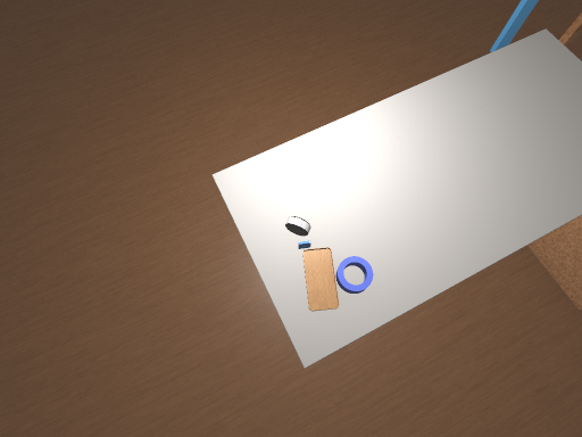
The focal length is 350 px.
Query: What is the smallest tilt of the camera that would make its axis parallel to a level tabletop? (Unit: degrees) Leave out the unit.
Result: 68
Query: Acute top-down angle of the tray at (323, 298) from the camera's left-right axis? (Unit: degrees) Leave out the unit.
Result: 85
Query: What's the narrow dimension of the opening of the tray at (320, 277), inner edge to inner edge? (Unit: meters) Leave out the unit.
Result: 0.10
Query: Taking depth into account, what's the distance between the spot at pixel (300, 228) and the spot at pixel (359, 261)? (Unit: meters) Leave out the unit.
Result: 0.22
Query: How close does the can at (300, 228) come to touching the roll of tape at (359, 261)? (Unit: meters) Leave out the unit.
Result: 0.15
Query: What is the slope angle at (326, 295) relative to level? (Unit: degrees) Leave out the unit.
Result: 0
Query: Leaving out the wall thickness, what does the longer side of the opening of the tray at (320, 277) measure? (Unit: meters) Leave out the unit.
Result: 0.20
